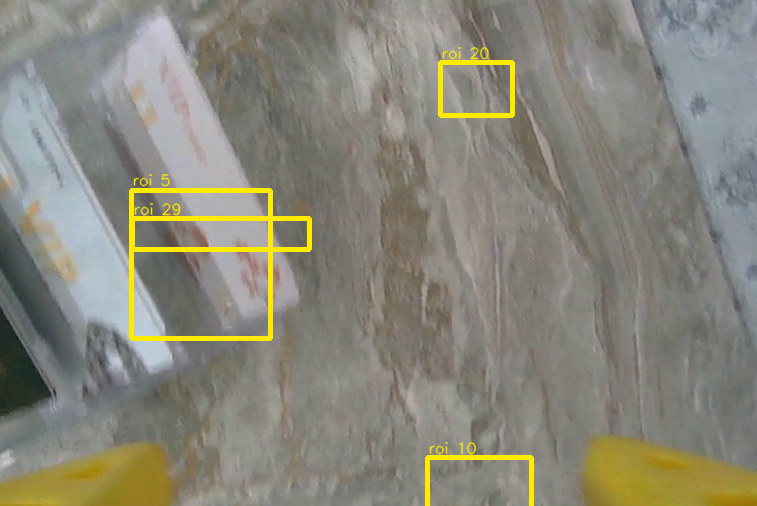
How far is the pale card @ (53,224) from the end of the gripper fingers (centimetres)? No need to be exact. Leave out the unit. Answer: 13
